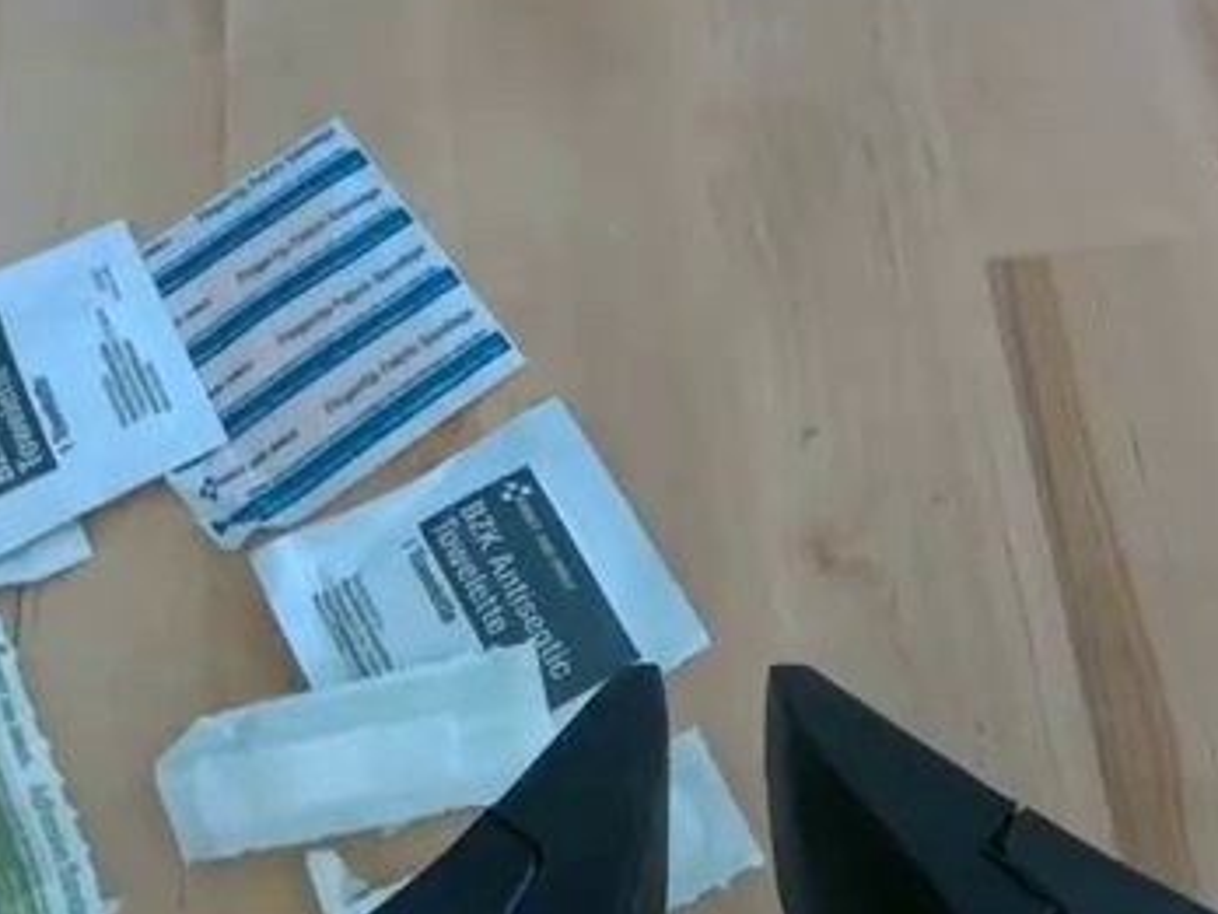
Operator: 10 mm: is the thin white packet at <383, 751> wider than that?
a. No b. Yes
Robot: b
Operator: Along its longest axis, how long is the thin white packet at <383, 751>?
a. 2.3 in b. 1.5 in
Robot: a
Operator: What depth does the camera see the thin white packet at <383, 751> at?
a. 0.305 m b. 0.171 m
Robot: b
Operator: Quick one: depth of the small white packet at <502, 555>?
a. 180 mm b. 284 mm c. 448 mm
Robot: a
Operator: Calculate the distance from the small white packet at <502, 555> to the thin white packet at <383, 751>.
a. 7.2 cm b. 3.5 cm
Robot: b
